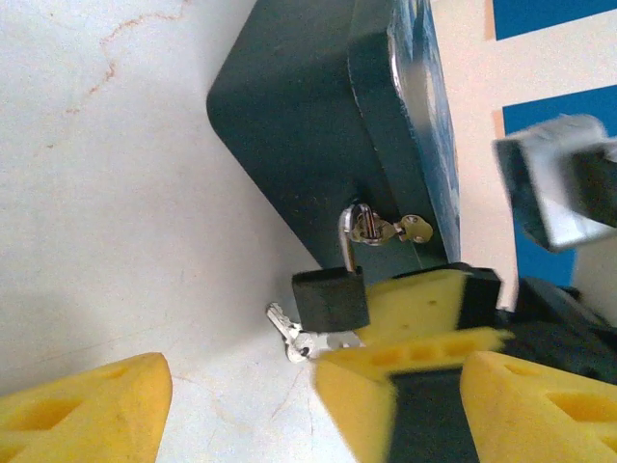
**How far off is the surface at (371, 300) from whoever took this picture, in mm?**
It's roughly 180 millimeters from the lens.

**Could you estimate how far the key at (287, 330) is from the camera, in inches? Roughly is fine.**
I'd estimate 7 inches.

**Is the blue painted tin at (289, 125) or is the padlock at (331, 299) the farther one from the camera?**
The padlock sits farther back.

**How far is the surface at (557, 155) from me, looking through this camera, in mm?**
That's 116 millimeters.

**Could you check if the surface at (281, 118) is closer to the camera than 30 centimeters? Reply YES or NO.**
YES.

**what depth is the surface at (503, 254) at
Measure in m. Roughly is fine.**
The surface at (503, 254) sits about 0.62 meters away.

